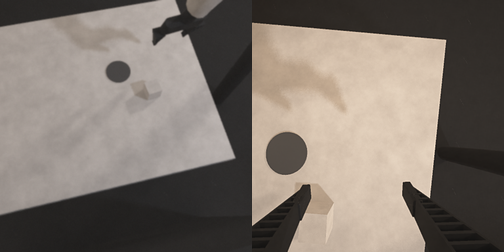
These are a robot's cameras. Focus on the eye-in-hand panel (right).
Q: The coaster near (286,153) within 6.3 in of the fingers' ends? Format: JSON
A: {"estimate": false}
Q: Teleop check: in the wrist view, should I jog up or down to line up with the block near (316,223), and how far in inches? Roughly is fine. Format: JSON Use signs: + is up.
A: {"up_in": -5}
Q: How far must you still advance to be level with the block near (316,223) in inches? Roughly is fine. Format: JSON
A: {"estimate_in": 3}
Q: Which side of the fingers is the block near (316,223) on, and how far over in inches? Roughly is fine. Format: JSON Positive means right.
A: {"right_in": -3}
